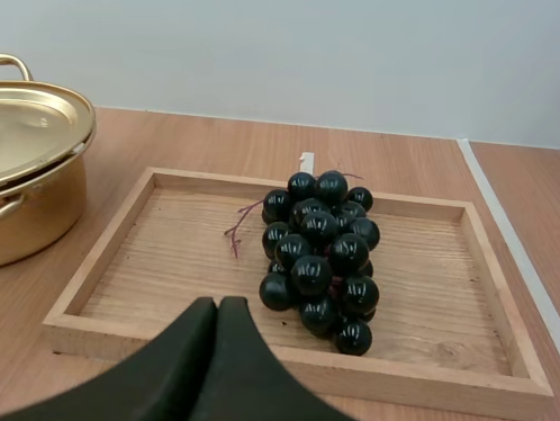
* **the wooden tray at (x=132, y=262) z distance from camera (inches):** 11.4
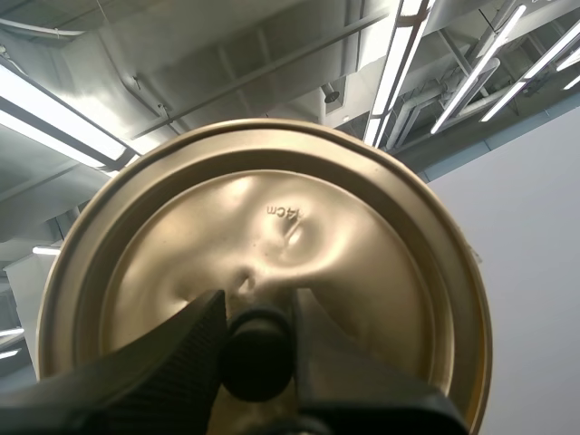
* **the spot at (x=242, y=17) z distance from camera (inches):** 53.6
